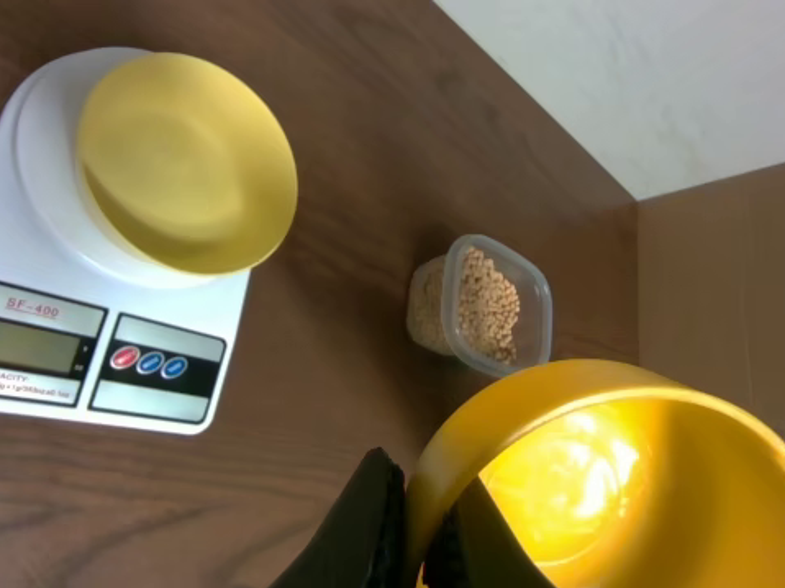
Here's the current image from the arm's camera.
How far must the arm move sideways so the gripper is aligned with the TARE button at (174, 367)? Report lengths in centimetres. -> The side-to-side move that centers the gripper on the TARE button at (174, 367) is 15 centimetres to the left.
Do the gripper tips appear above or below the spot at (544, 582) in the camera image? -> In the camera image, the gripper tips are above the spot at (544, 582).
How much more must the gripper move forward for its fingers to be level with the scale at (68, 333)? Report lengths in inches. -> Projected onto the approach axis, the distance from the fingertips to the scale at (68, 333) comes to 7 inches.
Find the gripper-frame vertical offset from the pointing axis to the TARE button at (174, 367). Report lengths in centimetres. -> For the arm to point straight at the TARE button at (174, 367), its up/down shift in the tool frame is 11 centimetres down.
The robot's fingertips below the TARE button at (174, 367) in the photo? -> Yes.
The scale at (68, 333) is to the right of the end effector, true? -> no
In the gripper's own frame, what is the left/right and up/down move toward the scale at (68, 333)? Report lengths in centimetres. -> To line the gripper up with the scale at (68, 333) in its own frame, it should move 19 centimetres to the left and 7 centimetres down.
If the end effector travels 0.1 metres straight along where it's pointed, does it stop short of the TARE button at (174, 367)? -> yes
